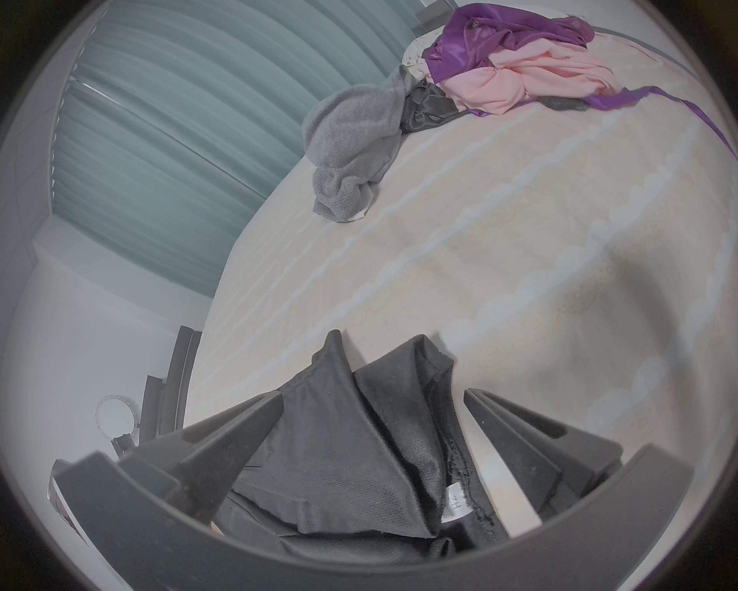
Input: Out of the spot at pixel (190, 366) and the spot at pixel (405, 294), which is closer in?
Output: the spot at pixel (405, 294)
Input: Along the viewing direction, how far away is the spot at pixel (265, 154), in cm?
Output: 107.2 centimeters
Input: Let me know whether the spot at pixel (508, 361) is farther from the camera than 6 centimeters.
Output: yes
